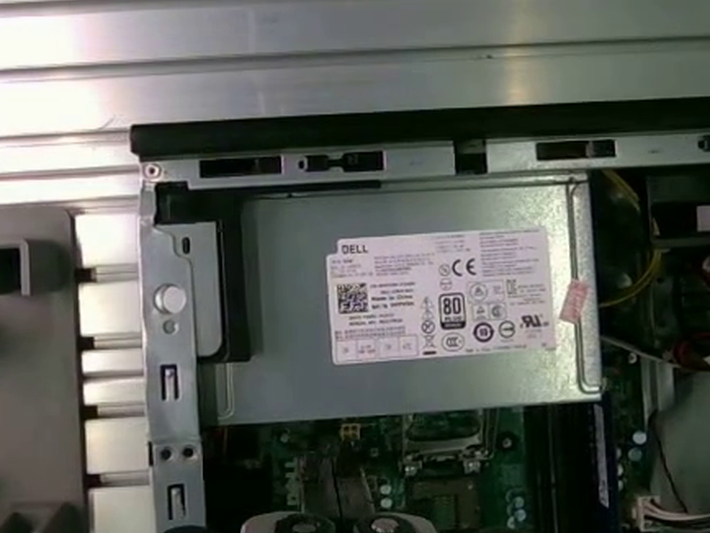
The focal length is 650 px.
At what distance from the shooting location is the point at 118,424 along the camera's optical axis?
0.370m

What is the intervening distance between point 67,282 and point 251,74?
16.2 cm

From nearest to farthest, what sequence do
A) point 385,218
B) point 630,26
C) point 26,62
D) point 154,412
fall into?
point 154,412
point 385,218
point 26,62
point 630,26

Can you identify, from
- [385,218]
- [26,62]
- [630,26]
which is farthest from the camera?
[630,26]

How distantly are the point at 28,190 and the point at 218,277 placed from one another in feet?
0.713

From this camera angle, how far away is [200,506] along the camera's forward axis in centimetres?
20.8

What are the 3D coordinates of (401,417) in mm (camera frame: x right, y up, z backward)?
(25, -83, -367)

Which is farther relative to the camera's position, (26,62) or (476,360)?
(26,62)

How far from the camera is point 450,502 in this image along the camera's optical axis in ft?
1.231

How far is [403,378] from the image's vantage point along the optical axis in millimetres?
228

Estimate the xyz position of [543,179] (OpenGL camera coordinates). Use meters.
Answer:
(0.065, 0.030, -0.230)

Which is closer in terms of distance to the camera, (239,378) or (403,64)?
(239,378)

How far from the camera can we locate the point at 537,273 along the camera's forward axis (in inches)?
9.11

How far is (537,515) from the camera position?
0.380 metres

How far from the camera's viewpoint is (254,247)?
0.220 metres

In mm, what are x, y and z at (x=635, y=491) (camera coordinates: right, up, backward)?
(152, -123, -376)

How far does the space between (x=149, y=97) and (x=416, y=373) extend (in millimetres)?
241

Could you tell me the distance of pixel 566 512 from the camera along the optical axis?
379 millimetres

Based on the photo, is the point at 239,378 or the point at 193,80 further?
the point at 193,80

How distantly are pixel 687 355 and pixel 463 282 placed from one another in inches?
7.64

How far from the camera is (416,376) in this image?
0.228 m

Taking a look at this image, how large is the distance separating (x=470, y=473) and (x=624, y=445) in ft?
0.285

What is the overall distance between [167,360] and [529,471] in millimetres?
250
